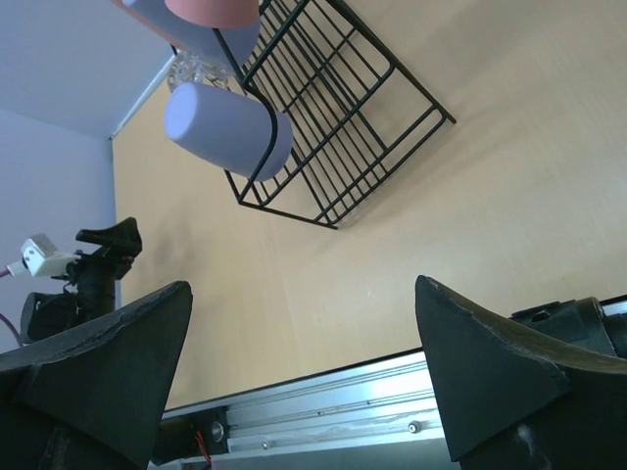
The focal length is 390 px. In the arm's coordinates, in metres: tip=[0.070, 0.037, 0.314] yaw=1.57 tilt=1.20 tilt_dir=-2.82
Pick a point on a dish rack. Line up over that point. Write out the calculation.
Dish rack: pixel (349, 146)
Going straight down, the gripper lands at: (511, 305)
Gap right in the picture ~ -0.175 m
Gap up in the picture ~ 0.217 m
Picture right, in the arm's axes = (cos(yaw), sin(yaw)) = (cos(1.57), sin(1.57)) = (0.001, 1.000)
Picture up, in the arm's axes = (-sin(yaw), cos(yaw)) = (-1.000, 0.001)
Move = gap right * picture right + gap up * picture up = -0.175 * (0.001, 1.000) + 0.217 * (-1.000, 0.001) = (-0.217, -0.175) m
Target = tip + move = (0.070, 0.037) + (-0.217, -0.175) = (-0.147, -0.138) m
Length of the move = sqrt((-0.217)**2 + (-0.175)**2) = 0.279 m
Lined up to begin with (within 0.02 m)? 0.279 >= 0.02, so no
